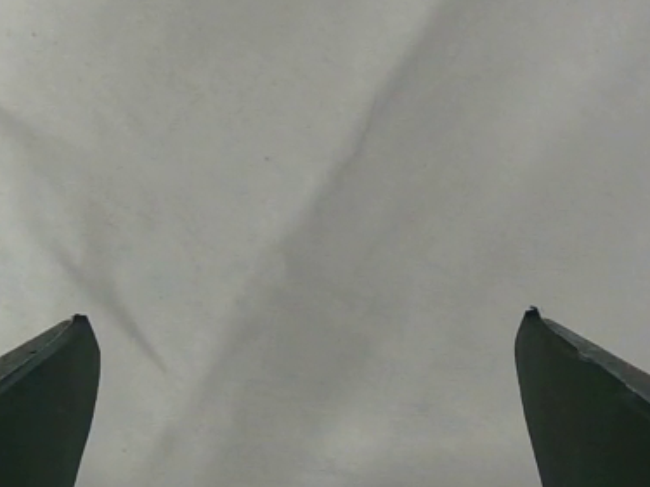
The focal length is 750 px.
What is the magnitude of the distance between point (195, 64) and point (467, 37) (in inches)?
3.31

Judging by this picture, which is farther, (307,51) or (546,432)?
(307,51)

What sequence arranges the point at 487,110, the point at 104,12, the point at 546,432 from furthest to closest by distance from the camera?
1. the point at 487,110
2. the point at 104,12
3. the point at 546,432

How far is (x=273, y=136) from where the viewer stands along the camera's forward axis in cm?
22.6

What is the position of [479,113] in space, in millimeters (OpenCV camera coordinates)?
(48, -41, 236)

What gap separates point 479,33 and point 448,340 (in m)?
0.10

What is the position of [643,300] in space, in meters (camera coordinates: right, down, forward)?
(0.106, 0.019, 0.251)

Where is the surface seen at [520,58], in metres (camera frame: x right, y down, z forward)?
(0.062, -0.058, 0.237)

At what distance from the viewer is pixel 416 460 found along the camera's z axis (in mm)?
242

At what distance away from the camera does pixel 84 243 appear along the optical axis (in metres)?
0.22

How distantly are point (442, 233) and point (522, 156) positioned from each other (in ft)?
0.12

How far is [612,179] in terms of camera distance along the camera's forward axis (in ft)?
0.81

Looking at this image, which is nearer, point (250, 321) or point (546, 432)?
point (546, 432)

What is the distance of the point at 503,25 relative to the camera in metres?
0.23

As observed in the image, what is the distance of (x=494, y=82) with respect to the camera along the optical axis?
0.24m

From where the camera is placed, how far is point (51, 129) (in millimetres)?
215

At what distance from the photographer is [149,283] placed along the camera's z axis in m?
0.22

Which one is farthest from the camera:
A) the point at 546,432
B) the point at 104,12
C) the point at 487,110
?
the point at 487,110

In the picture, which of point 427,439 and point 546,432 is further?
point 427,439

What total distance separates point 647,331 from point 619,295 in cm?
1.7

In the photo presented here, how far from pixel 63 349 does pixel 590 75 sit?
188 mm

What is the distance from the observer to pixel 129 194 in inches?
8.66
